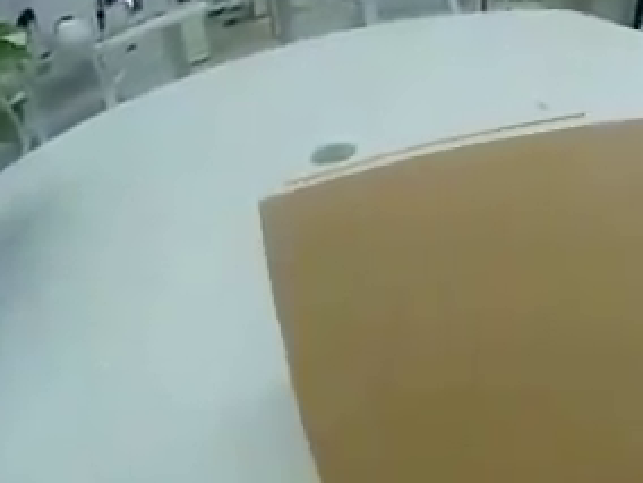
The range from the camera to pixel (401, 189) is 16 centimetres.
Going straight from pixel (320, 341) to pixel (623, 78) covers 59 centimetres.
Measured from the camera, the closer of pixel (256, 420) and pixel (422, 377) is pixel (422, 377).
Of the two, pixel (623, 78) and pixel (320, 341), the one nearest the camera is pixel (320, 341).
